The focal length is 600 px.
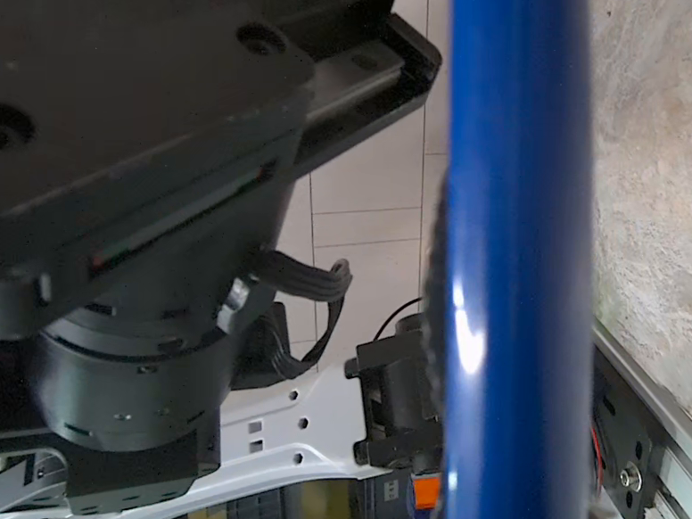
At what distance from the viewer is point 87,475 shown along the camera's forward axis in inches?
8.04

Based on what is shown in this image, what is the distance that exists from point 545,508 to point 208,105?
0.068m

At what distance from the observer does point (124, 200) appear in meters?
0.088

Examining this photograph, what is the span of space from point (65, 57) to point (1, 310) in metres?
0.032

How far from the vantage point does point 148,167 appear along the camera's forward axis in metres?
0.087

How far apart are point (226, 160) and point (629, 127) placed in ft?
0.982

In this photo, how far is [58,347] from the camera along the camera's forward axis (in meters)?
0.160

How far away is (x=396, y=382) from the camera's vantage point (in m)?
0.368

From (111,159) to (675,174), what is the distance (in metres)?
0.289

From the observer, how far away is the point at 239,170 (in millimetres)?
104

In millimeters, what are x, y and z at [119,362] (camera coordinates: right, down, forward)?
(-49, 21, 159)

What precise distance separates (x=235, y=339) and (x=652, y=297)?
248 mm

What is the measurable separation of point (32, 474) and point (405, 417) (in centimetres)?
19.4

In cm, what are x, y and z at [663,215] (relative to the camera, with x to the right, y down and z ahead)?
(17.4, -2.1, 30.0)

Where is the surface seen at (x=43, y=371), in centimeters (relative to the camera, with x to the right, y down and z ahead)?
(-6.9, 2.4, 17.2)

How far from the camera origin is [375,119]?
13.5cm

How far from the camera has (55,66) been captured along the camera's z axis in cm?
9.0

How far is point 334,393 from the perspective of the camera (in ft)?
1.244
